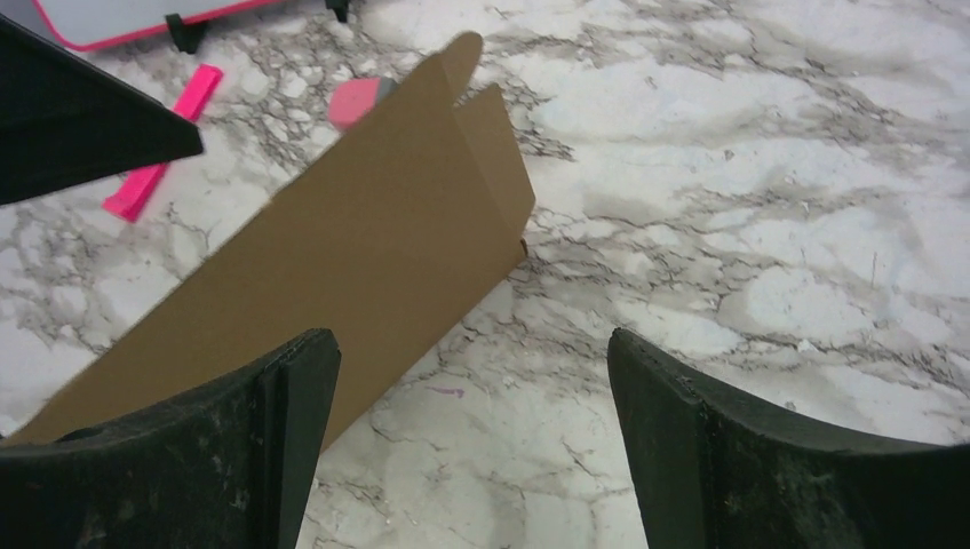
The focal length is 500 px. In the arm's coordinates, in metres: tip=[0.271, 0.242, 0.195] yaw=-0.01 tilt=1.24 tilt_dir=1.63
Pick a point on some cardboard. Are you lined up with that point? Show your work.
Cardboard: at (375, 251)
Going straight down, the gripper lands at: (537, 405)
Error right in the picture ≈ -0.054 m
Error up in the picture ≈ 0.052 m
Picture right, in the arm's axes = (cos(yaw), sin(yaw)) = (cos(-0.01), sin(-0.01)) = (1.000, -0.010)
Picture up, in the arm's axes = (-sin(yaw), cos(yaw)) = (0.010, 1.000)
Move = error right × picture right + error up × picture up = -0.054 × (1.000, -0.010) + 0.052 × (0.010, 1.000) = (-0.053, 0.053) m
Target = tip + move = (0.271, 0.242) + (-0.053, 0.053) = (0.218, 0.295) m
Length of the move = √((-0.053)² + 0.053²) = 0.075 m
Lined up (within 0.02 m)? 0.075 ≥ 0.02, so no
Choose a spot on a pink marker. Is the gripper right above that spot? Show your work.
Pink marker: at (126, 203)
Going straight down, the gripper lands at: (537, 405)
Error right in the picture ≈ -0.337 m
Error up in the picture ≈ 0.171 m
Picture right, in the arm's axes = (cos(yaw), sin(yaw)) = (cos(-0.01), sin(-0.01)) = (1.000, -0.010)
Picture up, in the arm's axes = (-sin(yaw), cos(yaw)) = (0.010, 1.000)
Move = error right × picture right + error up × picture up = -0.337 × (1.000, -0.010) + 0.171 × (0.010, 1.000) = (-0.335, 0.174) m
Target = tip + move = (0.271, 0.242) + (-0.335, 0.174) = (-0.064, 0.416) m
Length of the move = √((-0.335)² + 0.174²) = 0.377 m
Lined up (within 0.02 m)? 0.377 ≥ 0.02, so no
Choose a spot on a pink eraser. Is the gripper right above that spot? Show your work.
Pink eraser: at (358, 94)
Going straight down, the gripper lands at: (537, 405)
Error right in the picture ≈ -0.127 m
Error up in the picture ≈ 0.236 m
Picture right, in the arm's axes = (cos(yaw), sin(yaw)) = (cos(-0.01), sin(-0.01)) = (1.000, -0.010)
Picture up, in the arm's axes = (-sin(yaw), cos(yaw)) = (0.010, 1.000)
Move = error right × picture right + error up × picture up = -0.127 × (1.000, -0.010) + 0.236 × (0.010, 1.000) = (-0.125, 0.237) m
Target = tip + move = (0.271, 0.242) + (-0.125, 0.237) = (0.146, 0.479) m
Length of the move = √((-0.125)² + 0.237²) = 0.268 m
Lined up (within 0.02 m)? 0.268 ≥ 0.02, so no
